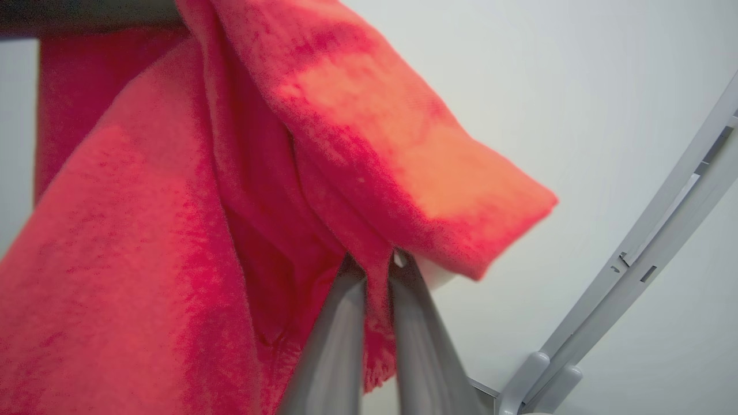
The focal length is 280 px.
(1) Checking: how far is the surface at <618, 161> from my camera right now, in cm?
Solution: 48.2cm
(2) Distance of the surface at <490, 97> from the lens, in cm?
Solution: 51.5cm
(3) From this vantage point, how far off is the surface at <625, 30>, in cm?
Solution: 41.4cm
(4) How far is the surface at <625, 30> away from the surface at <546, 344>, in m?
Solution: 0.592m
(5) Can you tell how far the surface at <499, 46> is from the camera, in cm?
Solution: 48.3cm
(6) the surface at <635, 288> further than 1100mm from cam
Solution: no
